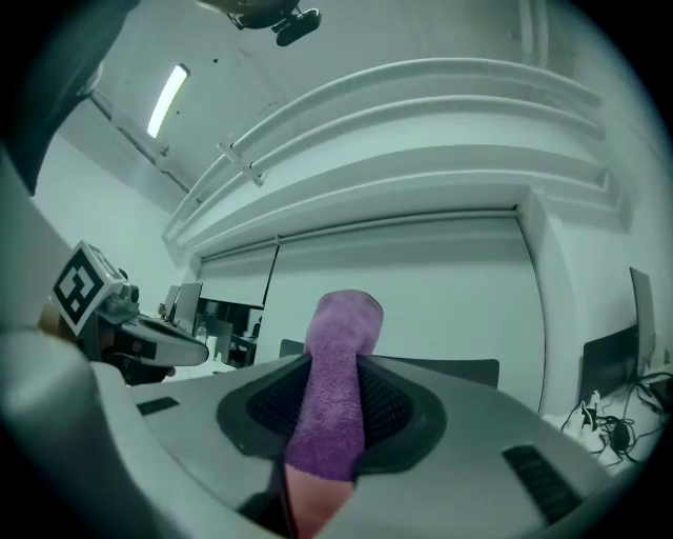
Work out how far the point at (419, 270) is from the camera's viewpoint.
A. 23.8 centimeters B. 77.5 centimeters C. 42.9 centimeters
B.
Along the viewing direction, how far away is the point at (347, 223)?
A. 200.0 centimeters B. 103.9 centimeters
B.
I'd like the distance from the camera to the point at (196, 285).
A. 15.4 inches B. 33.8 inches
B.
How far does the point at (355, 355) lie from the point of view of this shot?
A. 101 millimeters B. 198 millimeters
A.
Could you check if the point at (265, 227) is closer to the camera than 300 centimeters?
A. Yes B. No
A.
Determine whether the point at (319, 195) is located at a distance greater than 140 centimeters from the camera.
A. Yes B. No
B.
